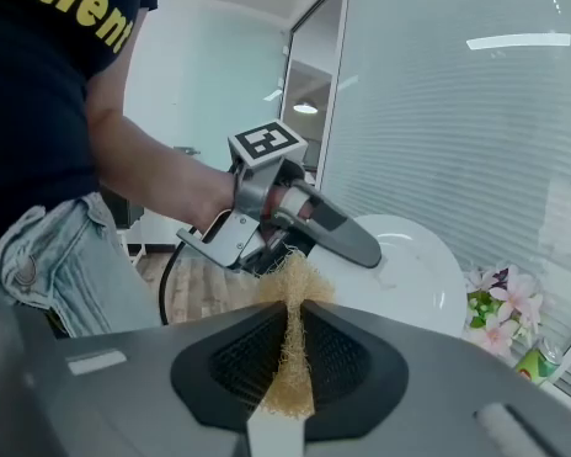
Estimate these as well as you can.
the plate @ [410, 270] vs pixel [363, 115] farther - Pixel [363, 115].
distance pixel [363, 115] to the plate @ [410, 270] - 0.737 m.
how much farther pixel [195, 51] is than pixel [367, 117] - 0.419 m.
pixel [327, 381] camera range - 0.082 m.
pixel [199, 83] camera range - 1.180 m.
